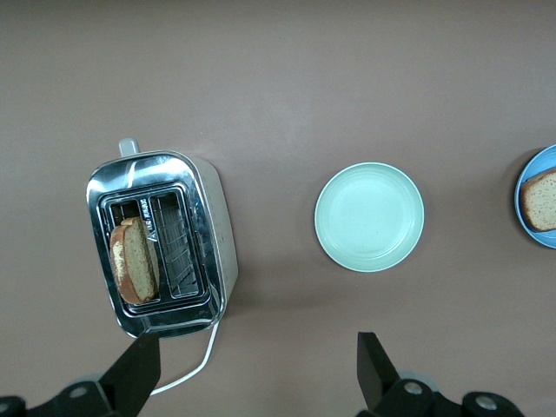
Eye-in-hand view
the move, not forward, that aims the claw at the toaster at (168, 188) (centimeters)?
Left: 13.3 cm / up: 6.8 cm.

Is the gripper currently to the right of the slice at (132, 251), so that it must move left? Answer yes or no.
Yes.

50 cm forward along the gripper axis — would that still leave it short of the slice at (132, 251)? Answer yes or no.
No.

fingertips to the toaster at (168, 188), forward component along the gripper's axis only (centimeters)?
About 27.2 cm.

